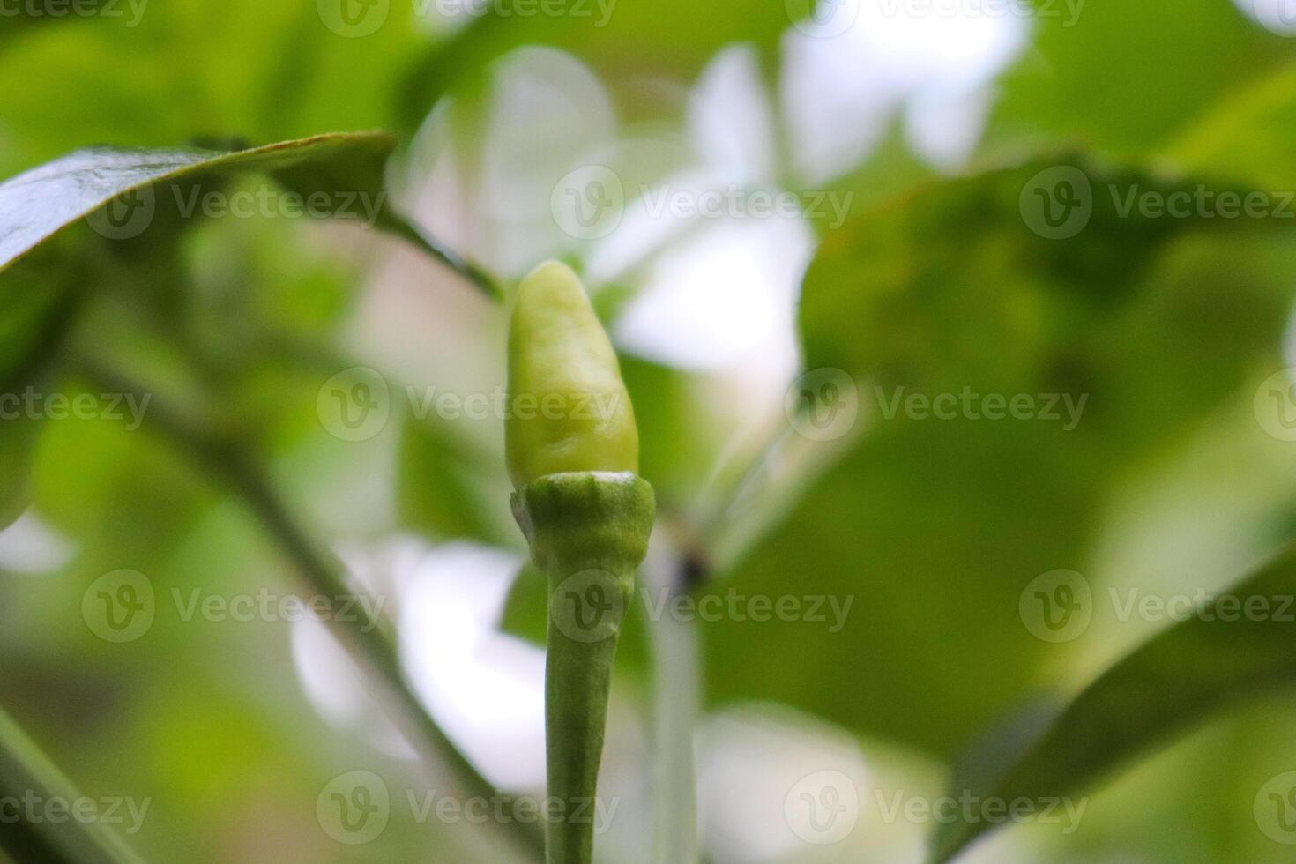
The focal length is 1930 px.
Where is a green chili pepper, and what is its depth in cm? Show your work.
Pixel: (562, 383)
Opposite edges: (545, 264), (578, 469)
Apparent size = sqrt((578 - 545)^2 + (469 - 264)^2) = 208 px
Actual size ≈ 1.3 cm
Distance = focal length * actual size / apparent size = 1930 * 1.3 / 208 = 12.1 cm
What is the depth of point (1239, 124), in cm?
16.5
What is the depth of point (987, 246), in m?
0.170
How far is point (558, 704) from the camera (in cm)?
12.0
